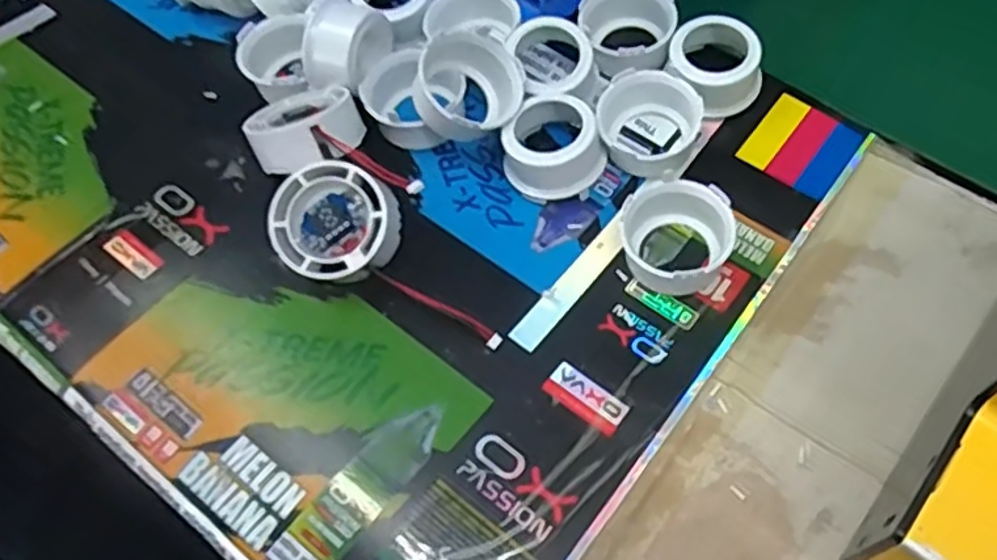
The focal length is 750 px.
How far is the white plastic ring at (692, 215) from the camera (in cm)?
36.2
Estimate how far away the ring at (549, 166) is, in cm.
38.7
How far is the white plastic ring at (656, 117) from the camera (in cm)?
39.4
